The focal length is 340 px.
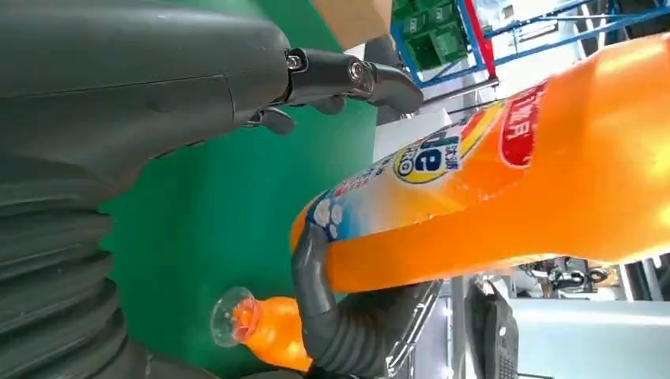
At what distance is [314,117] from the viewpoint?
58.7 centimetres

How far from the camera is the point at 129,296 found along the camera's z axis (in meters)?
0.28

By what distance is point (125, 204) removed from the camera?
0.958ft

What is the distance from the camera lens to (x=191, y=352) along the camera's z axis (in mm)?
318

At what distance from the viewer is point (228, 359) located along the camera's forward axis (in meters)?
0.35
